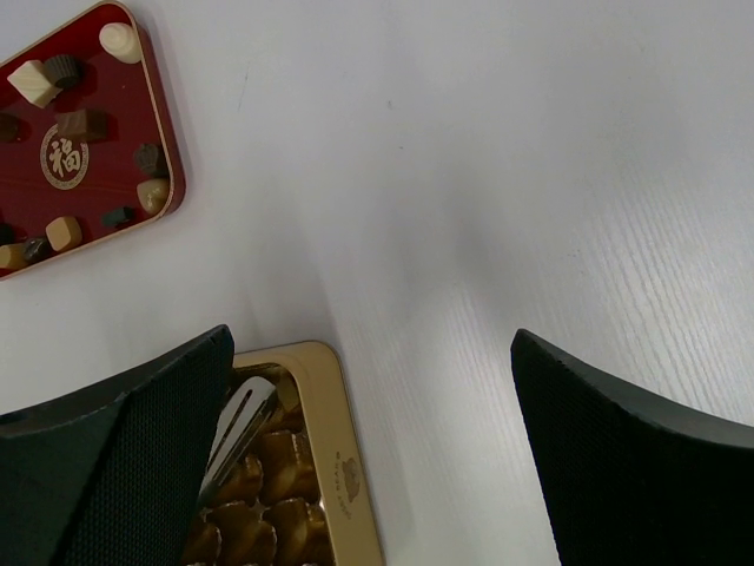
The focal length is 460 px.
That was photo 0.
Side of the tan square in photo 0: left.
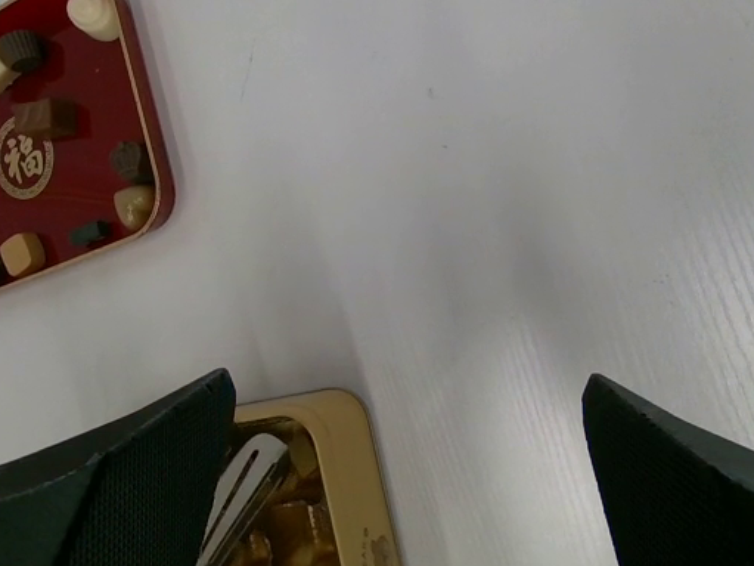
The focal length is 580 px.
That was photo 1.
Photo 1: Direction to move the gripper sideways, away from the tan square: right.
